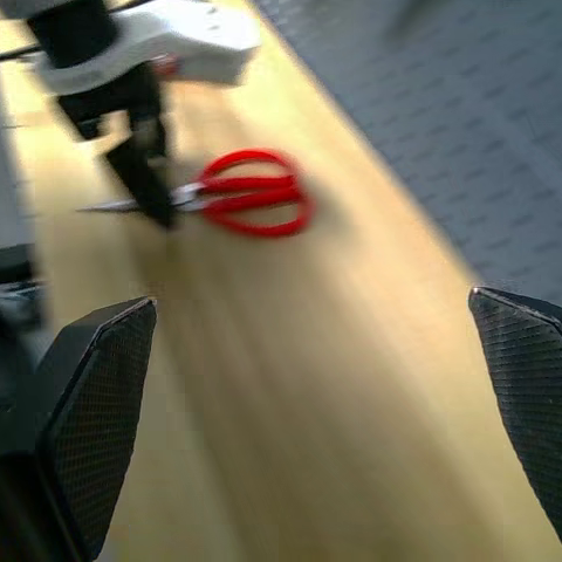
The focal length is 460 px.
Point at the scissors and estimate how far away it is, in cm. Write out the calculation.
Position in the image: (269, 190)
Edges: (203, 171), (312, 214)
Apparent size = √((312 − 203)² + (214 − 171)²) = 117 px
Physical size ≈ 9.3 cm
Distance = focal length × physical size / apparent size = 460 × 9.3 / 117 = 36.6 cm
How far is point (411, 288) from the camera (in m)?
0.332
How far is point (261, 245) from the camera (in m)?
0.336
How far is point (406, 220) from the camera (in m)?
0.371
